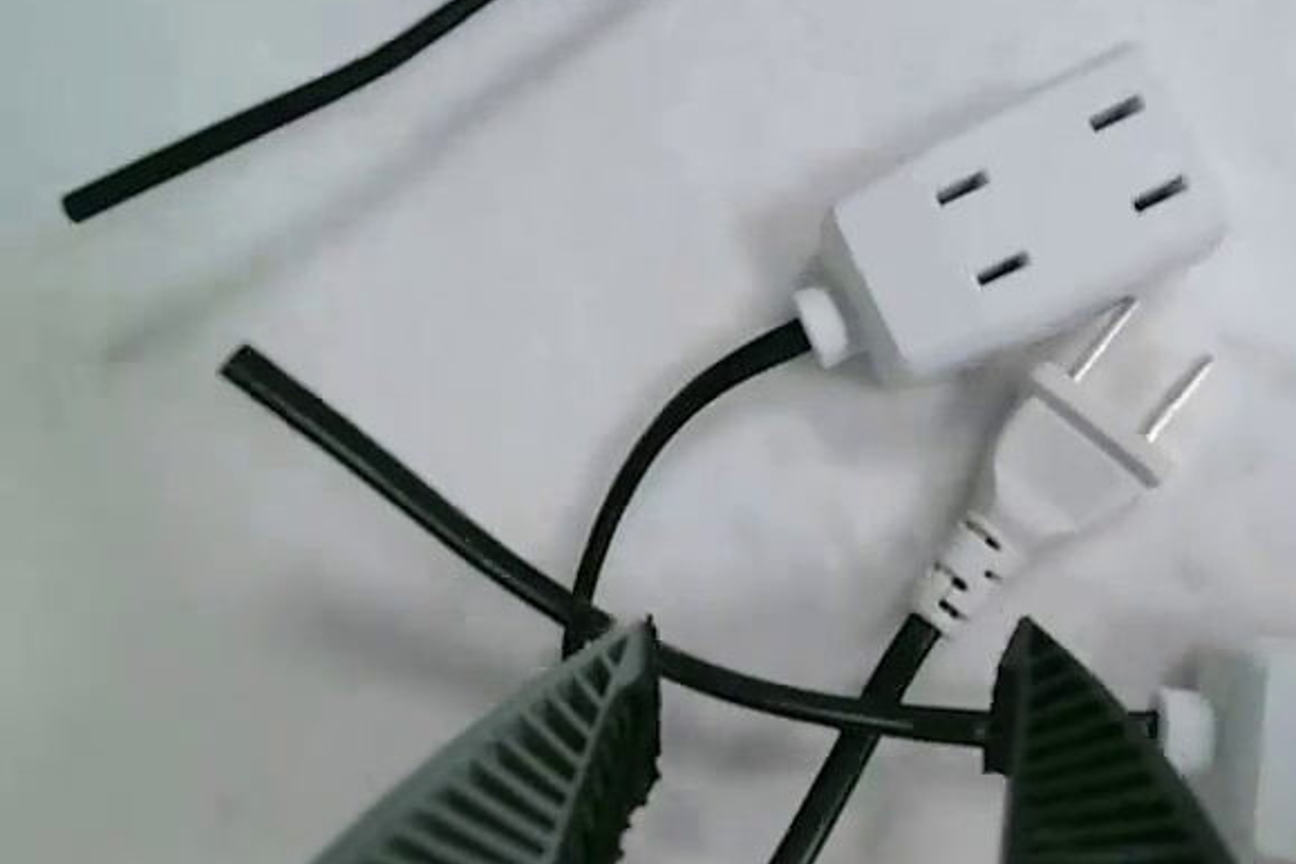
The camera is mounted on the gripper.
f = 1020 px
<question>The white plug at (x=1071, y=200) less wide than 39 mm? Write 1 for yes and 0 for no.</question>
<answer>1</answer>
<question>Estimate how far from the lens the white plug at (x=1071, y=200) is. Measure in mm. No need to be exact.</question>
<answer>The distance from the camera to the white plug at (x=1071, y=200) is 124 mm.</answer>
